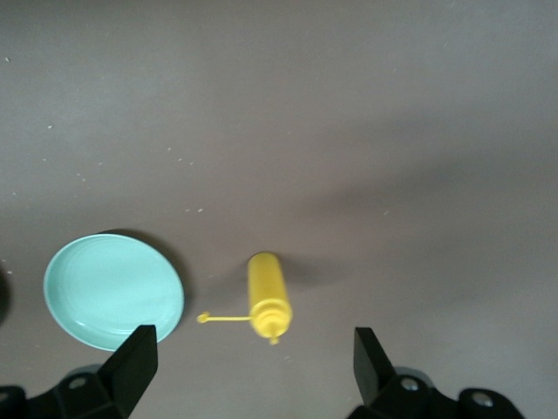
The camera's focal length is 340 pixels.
The estimated depth of the point at (x=31, y=317) from the camera is 0.532 metres.
As the crow flies, the point at (x=474, y=339) to the point at (x=146, y=269) is 0.563 metres.
From the viewpoint of this photo, the point at (x=173, y=67) is 0.431 metres away.
The depth of the point at (x=343, y=177) is 0.485 metres.
Along the camera's viewing axis, the point at (x=146, y=269) is 0.507 metres out.
